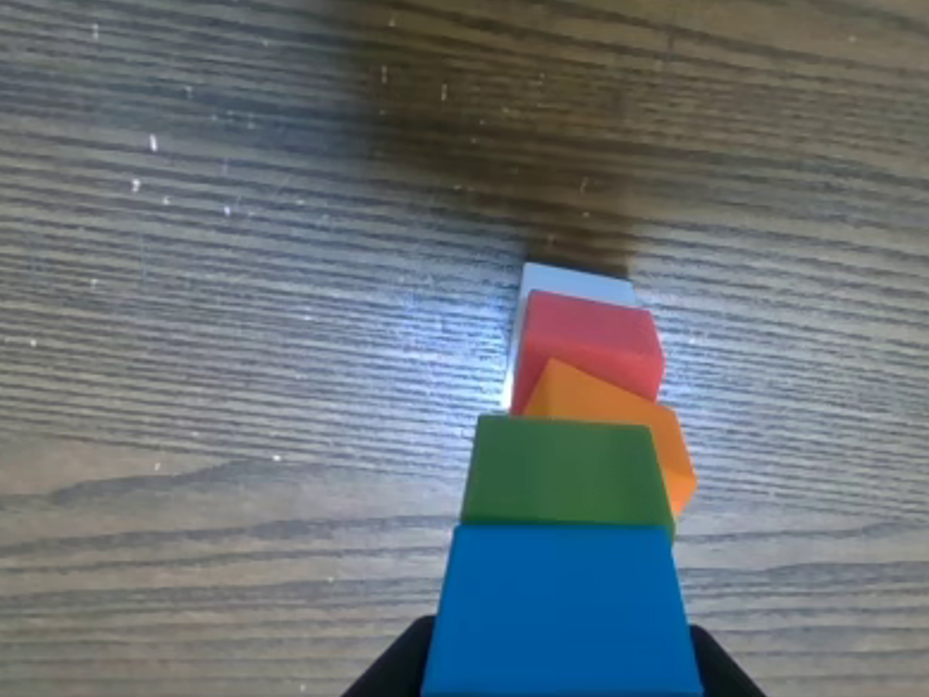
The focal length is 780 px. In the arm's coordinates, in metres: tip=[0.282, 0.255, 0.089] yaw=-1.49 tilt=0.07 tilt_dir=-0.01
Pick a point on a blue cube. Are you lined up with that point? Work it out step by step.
Blue cube: at (557, 617)
Spot straight below the gripper: (554, 663)
Error right in the image ≈ -0.001 m
Error up in the image ≈ 0.018 m
Image right, in the arm's axes = (cos(yaw), sin(yaw)) = (cos(-1.49), sin(-1.49)) = (0.081, -0.997)
Image up, in the arm's axes = (-sin(yaw), cos(yaw)) = (0.997, 0.081)
Move = error right × image right + error up × image up = -0.001 × (0.081, -0.997) + 0.018 × (0.997, 0.081) = (0.018, 0.002) m
Goal = tip + move = (0.282, 0.255) + (0.018, 0.002) = (0.300, 0.257) m
Distance to move = √(0.018² + 0.002²) = 0.018 m
Lined up (within 0.02 m)? 0.018 < 0.02, so yes
